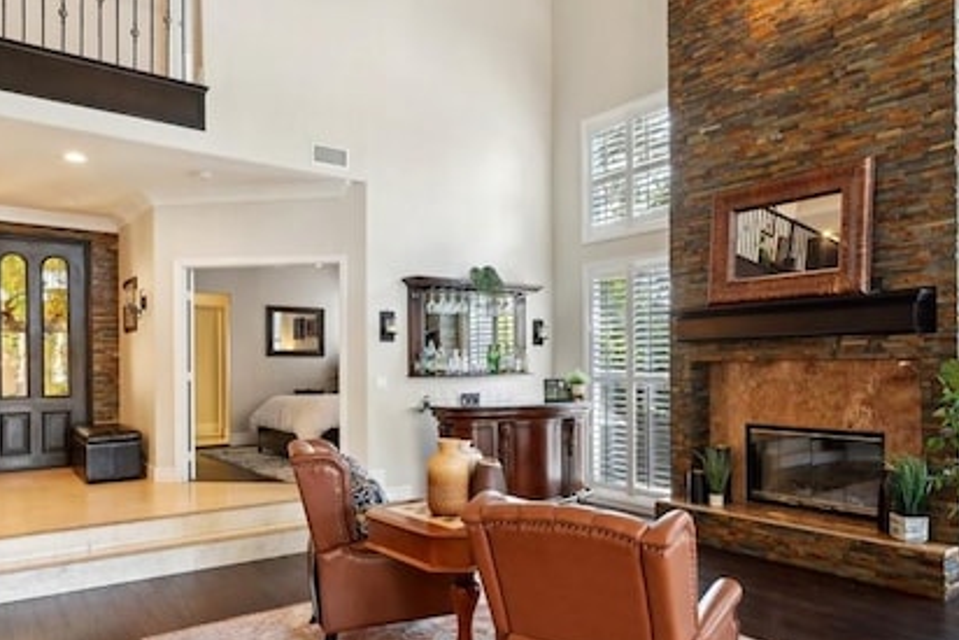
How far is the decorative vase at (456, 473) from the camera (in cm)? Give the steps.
Endpoints: (459, 438), (438, 517)
True size ≈ 38.9 cm
Size in pixels = √((459 − 438)² + (517 − 438)²) = 82 px
Focal length ≈ 700 px
Depth = focal length × true size ÷ size in pixels = 700 × 38.9 ÷ 82 = 332.1 cm
